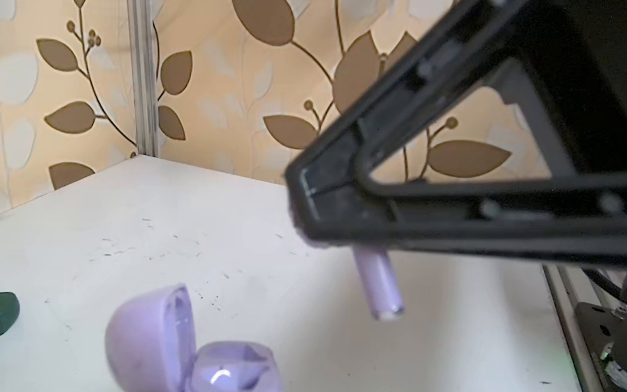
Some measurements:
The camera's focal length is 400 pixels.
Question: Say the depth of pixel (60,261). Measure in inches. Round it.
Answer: Relative to the camera, pixel (60,261) sits at a depth of 17 in.

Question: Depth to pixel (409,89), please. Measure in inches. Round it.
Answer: Pixel (409,89) is at a depth of 3 in.

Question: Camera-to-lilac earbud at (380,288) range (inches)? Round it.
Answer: The z-distance from the camera to the lilac earbud at (380,288) is 3 in.

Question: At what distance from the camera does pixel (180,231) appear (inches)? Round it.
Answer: The depth of pixel (180,231) is 21 in.

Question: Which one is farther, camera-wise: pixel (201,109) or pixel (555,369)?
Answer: Between pixel (555,369) and pixel (201,109), the one that lies farther from the camera is pixel (201,109).

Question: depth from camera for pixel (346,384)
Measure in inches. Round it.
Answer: From the lens, pixel (346,384) is about 14 in away.

